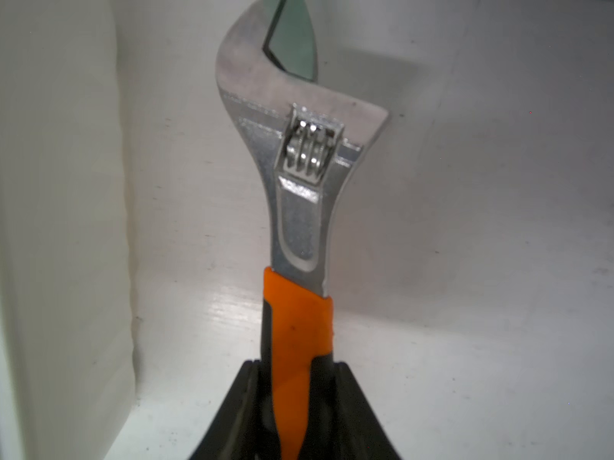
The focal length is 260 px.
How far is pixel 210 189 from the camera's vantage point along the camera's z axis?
110mm

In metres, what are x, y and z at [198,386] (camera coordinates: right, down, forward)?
(-0.057, 0.077, 0.132)

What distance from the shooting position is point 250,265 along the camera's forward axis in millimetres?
119

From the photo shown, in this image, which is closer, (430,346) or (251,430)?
(251,430)

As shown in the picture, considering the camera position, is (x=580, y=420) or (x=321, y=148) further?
(x=580, y=420)

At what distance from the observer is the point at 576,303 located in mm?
129

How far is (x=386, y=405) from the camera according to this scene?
13.7 centimetres

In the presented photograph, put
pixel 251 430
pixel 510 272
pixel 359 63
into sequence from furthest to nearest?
pixel 510 272, pixel 359 63, pixel 251 430

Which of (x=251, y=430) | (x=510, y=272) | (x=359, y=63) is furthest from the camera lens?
(x=510, y=272)

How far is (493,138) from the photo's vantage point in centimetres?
11.2

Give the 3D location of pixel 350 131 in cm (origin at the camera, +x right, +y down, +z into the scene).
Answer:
(1.1, -2.4, 6.9)

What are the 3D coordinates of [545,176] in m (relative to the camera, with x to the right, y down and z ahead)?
(0.100, -0.021, 0.116)

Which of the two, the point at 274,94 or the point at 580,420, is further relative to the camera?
the point at 580,420

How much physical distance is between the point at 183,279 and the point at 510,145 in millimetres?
153

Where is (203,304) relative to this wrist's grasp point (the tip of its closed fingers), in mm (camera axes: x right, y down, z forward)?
(-44, -16, 27)

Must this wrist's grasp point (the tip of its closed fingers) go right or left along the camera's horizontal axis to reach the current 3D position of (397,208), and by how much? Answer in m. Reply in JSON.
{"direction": "right", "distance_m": 0.046}

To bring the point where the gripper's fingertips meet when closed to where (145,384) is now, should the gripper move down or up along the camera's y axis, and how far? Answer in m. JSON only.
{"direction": "down", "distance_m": 0.026}

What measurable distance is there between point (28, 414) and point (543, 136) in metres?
0.196

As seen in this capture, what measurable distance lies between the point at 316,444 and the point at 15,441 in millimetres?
79

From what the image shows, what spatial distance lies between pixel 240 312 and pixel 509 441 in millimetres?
154

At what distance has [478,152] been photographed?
0.113 metres

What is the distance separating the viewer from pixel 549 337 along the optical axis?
0.132 meters

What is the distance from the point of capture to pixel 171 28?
9.6cm

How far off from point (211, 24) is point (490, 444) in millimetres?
229

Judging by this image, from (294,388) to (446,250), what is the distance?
8.9 cm

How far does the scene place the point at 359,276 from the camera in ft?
0.401

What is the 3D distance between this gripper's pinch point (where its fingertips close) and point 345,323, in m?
0.041
